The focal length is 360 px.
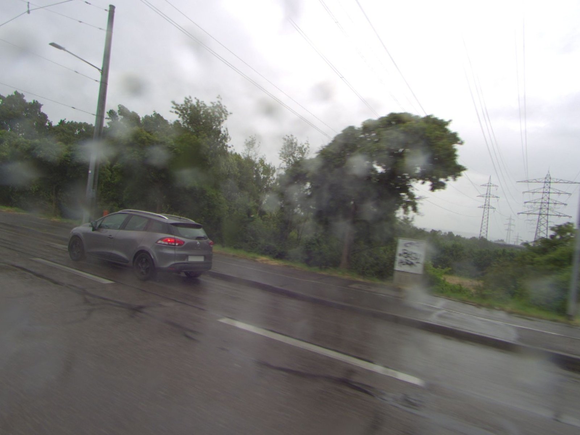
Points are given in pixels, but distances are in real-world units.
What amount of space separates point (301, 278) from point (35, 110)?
48.0 meters

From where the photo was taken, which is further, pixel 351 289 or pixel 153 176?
pixel 153 176

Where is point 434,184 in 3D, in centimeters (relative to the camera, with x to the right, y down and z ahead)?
(445, -98, 1127)

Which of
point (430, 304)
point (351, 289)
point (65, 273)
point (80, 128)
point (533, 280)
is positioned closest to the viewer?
point (65, 273)

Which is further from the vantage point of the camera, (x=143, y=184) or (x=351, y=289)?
(x=143, y=184)

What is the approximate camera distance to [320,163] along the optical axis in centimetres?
1131

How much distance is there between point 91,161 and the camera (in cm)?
1867

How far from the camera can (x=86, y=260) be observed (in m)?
8.61

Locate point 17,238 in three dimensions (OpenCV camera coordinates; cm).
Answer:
(-911, 68, 1155)

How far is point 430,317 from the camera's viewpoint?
738 centimetres

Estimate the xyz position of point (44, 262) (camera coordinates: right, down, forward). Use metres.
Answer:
(-5.73, 1.01, 8.08)

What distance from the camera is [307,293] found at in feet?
27.6

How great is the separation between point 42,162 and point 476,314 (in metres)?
22.3

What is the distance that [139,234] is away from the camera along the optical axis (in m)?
7.85

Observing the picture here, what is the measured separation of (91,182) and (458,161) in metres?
17.3

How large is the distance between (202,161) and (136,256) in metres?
10.0

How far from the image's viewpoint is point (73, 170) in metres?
19.6

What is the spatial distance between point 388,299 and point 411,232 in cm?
662

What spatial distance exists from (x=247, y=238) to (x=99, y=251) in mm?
9057

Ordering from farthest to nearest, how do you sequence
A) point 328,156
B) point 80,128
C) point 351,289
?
point 80,128, point 328,156, point 351,289

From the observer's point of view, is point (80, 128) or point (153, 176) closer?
point (153, 176)

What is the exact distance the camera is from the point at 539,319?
866 cm

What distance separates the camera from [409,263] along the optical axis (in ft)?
35.5
